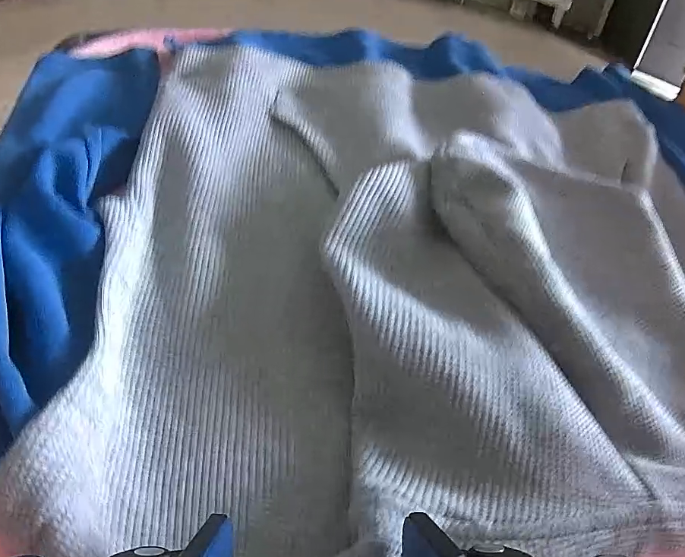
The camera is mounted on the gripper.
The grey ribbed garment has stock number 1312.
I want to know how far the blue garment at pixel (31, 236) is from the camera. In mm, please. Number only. 210
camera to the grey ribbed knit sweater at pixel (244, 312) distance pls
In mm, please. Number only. 228
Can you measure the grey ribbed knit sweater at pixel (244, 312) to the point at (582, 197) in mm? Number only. 213
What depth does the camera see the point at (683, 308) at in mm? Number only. 288
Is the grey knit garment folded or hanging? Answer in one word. Folded
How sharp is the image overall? The image is a little soft and grainy, though the ribbing of the knit can still be made out.
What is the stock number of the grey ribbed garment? It is 1312.
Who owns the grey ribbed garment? Can't tell from the photo.
